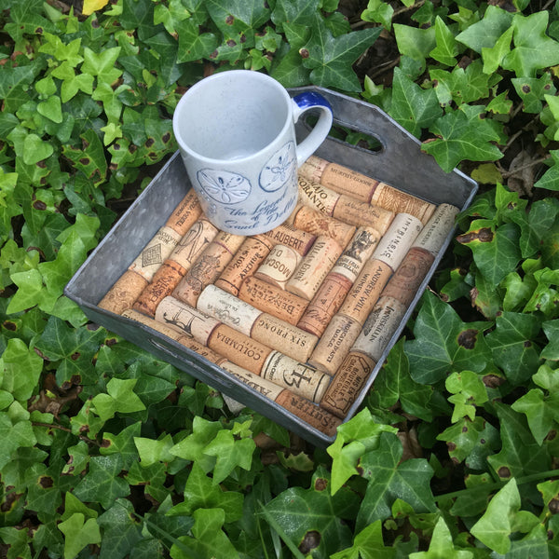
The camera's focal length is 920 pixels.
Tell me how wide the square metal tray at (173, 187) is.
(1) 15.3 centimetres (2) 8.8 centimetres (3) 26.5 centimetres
3
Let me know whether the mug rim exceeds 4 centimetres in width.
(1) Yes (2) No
1
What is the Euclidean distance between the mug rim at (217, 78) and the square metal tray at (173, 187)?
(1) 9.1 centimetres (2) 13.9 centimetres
1
